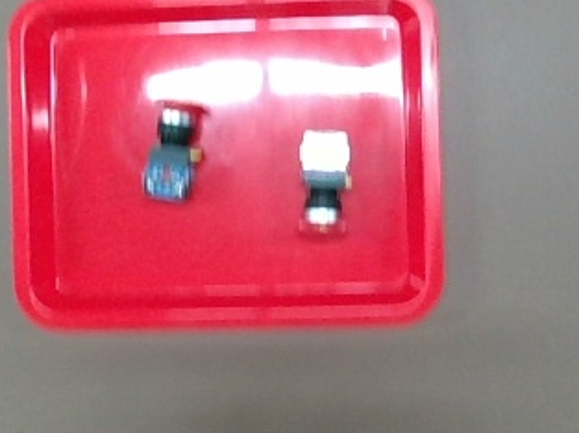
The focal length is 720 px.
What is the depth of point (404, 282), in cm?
56.5
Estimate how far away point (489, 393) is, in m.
0.57
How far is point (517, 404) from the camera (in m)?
0.56
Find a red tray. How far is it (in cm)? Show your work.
Pixel: (324, 54)
Endpoints: (12, 161), (439, 148)
Apparent size = √((439 − 12)² + (161 − 148)²) = 427 px
Actual size ≈ 33.1 cm
Distance from the camera = focal length × actual size / apparent size = 720 × 33.1 / 427 = 55.8 cm
